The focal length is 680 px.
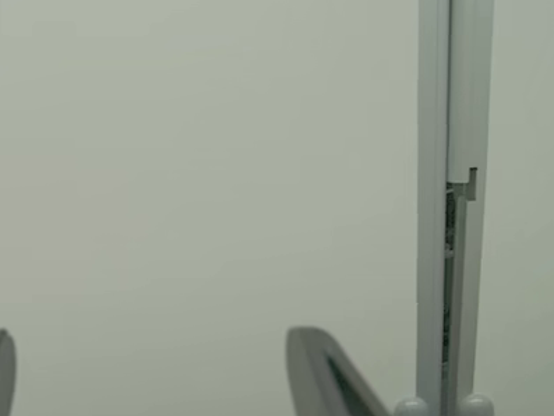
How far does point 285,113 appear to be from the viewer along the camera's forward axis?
28.33 inches

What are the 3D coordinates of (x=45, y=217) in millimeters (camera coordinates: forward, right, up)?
(703, -245, -8)

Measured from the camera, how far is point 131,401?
752 millimetres

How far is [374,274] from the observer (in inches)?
30.02

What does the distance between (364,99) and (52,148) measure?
0.321 metres

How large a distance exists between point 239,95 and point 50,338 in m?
0.332

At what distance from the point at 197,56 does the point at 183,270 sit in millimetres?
219

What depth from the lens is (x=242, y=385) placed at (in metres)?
0.766

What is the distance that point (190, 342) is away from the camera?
29.48 inches

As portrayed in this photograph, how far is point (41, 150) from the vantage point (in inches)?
27.21

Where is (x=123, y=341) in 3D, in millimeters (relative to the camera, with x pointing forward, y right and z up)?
(739, -171, -148)

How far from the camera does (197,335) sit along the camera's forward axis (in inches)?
29.48

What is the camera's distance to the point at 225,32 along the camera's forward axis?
69.7 centimetres

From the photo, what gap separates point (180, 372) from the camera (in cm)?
75.3

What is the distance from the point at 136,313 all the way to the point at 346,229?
0.244m

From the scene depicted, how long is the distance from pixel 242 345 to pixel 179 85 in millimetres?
287

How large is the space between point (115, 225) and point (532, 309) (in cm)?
46.3

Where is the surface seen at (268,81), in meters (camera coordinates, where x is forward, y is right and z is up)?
(0.711, -0.011, 0.124)
